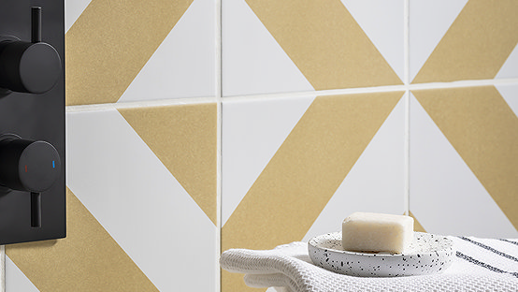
| the speckled ceramic dish seen at (x=382, y=262) len (millimetres) | 101 |
| distance camera to the speckled ceramic dish seen at (x=382, y=262) (millimetres) | 899 |
